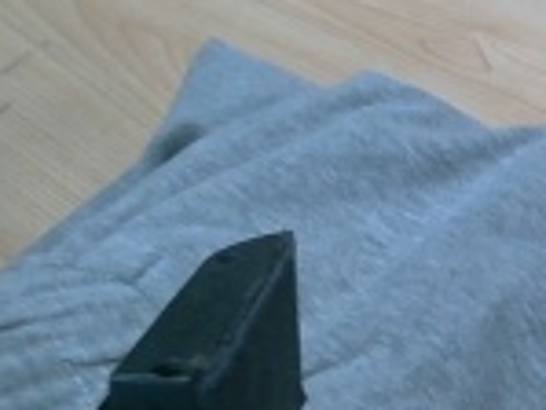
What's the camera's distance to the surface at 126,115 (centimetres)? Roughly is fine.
The surface at 126,115 is at a depth of 31 cm.

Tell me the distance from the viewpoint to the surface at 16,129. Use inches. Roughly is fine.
The surface at 16,129 has a depth from the camera of 13 in.

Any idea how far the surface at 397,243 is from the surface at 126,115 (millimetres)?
The distance of the surface at 397,243 from the surface at 126,115 is about 150 mm.

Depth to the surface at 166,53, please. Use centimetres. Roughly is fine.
From where the picture was taken, the surface at 166,53 is about 33 cm away.

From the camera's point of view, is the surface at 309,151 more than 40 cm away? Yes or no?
no

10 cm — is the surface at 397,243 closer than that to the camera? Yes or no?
no

